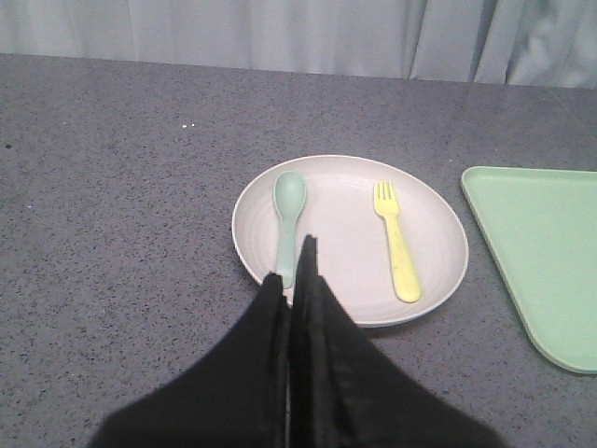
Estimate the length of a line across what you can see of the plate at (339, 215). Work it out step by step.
Real size ≈ 22.1 cm
Edges: (244, 191), (460, 280)
Size in the image = √((460 − 244)² + (280 − 191)²) = 234 px
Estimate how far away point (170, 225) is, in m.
0.46
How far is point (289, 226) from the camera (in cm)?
45.3
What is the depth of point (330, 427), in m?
0.07
